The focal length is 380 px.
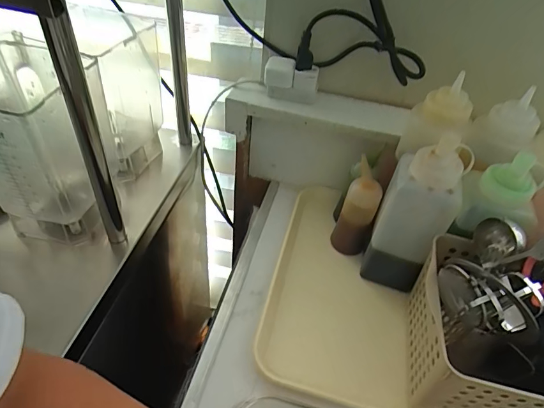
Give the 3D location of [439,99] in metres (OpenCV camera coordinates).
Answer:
(0.205, -0.128, 0.466)

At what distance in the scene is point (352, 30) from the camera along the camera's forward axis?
1.719 ft

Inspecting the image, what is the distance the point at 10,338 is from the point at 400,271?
441mm

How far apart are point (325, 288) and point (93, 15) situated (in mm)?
553

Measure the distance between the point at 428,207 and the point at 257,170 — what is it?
12.73 inches

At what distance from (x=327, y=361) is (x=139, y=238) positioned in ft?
1.008

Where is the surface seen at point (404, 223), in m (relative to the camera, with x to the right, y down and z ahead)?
(0.166, 0.024, 0.479)

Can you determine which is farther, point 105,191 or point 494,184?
point 105,191

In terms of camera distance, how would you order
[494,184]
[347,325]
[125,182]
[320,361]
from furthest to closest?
[125,182] → [347,325] → [320,361] → [494,184]

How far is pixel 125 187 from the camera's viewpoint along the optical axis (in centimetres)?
61.0

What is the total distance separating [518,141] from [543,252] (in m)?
0.233

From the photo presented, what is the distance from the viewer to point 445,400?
0.389m

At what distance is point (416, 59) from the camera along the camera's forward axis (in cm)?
48.2

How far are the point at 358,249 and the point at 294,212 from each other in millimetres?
120

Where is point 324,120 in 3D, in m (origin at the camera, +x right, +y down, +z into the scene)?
(0.078, -0.124, 0.564)

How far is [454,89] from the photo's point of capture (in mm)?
454

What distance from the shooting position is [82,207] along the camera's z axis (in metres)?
0.532

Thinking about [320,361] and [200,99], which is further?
[200,99]

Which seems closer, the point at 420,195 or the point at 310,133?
the point at 420,195

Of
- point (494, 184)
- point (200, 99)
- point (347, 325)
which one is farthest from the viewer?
point (200, 99)

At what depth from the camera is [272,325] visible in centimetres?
51.0

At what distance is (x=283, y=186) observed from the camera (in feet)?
2.220

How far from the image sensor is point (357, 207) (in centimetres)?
53.8
